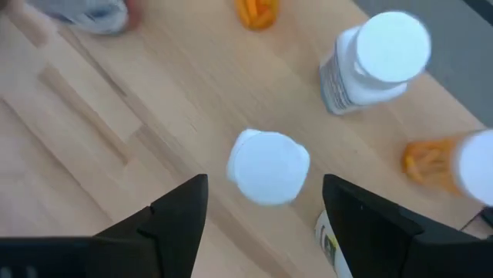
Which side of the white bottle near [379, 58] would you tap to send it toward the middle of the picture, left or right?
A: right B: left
A
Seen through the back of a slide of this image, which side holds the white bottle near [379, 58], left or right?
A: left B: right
A
